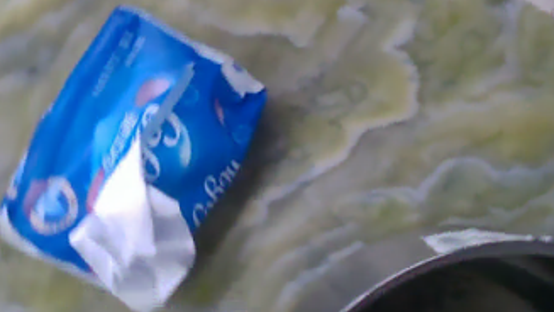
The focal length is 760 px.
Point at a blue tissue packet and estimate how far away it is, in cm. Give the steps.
Pixel: (129, 165)
Opposite edges: (74, 272), (194, 42)
Apparent size = sqrt((194 - 74)**2 + (272 - 42)**2) = 259 px
Actual size ~ 14.0 cm
Distance from the camera = focal length * actual size / apparent size = 760 * 14.0 / 259 = 41.1 cm
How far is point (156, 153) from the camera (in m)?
0.406
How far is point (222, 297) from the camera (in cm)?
46.1
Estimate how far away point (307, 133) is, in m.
0.459
